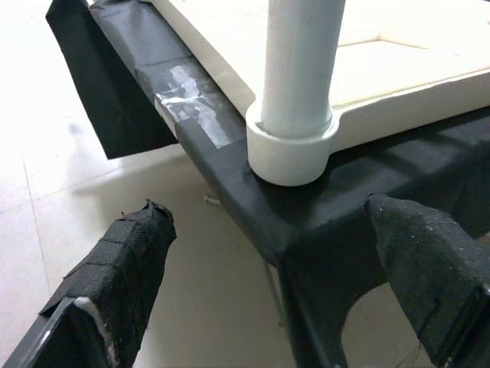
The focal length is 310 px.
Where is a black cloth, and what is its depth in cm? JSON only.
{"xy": [436, 267], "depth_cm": 7.0}
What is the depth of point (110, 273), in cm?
6.5
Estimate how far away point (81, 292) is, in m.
0.061
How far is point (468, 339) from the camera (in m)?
0.063
